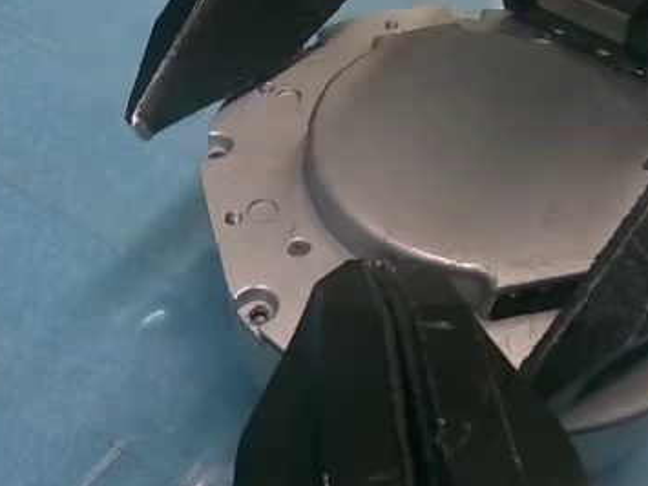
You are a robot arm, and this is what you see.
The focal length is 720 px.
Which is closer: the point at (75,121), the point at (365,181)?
The point at (365,181)
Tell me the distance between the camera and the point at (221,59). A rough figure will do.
~0.12 metres
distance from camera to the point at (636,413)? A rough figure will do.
~0.10 metres
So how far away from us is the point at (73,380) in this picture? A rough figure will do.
~0.14 metres
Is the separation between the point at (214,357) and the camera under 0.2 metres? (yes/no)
Yes
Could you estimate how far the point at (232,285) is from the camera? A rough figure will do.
~0.11 metres
